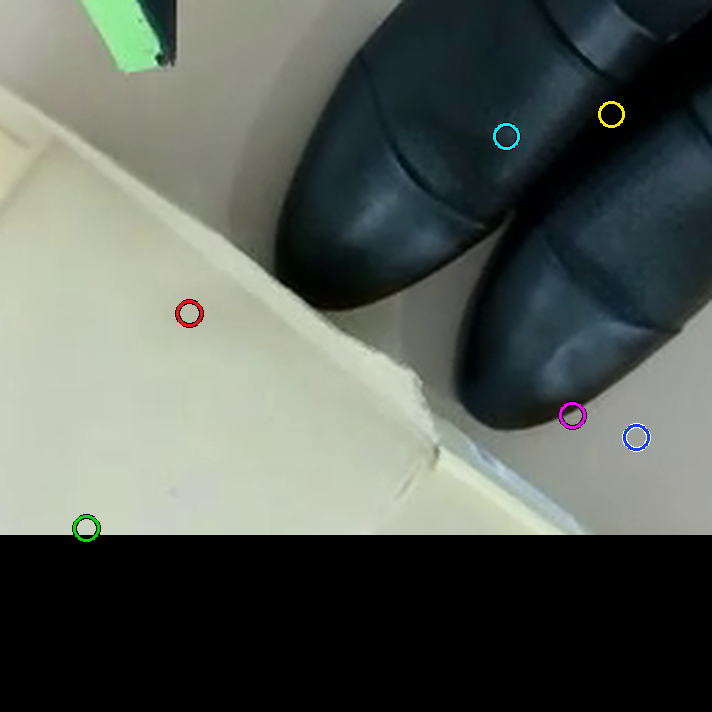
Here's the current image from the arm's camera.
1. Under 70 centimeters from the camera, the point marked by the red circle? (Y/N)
Y
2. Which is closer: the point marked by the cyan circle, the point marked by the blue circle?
The point marked by the cyan circle
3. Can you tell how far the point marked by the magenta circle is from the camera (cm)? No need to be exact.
Approximately 42 centimeters
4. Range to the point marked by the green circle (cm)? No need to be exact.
Approximately 33 centimeters
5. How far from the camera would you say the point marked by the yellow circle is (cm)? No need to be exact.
Approximately 37 centimeters
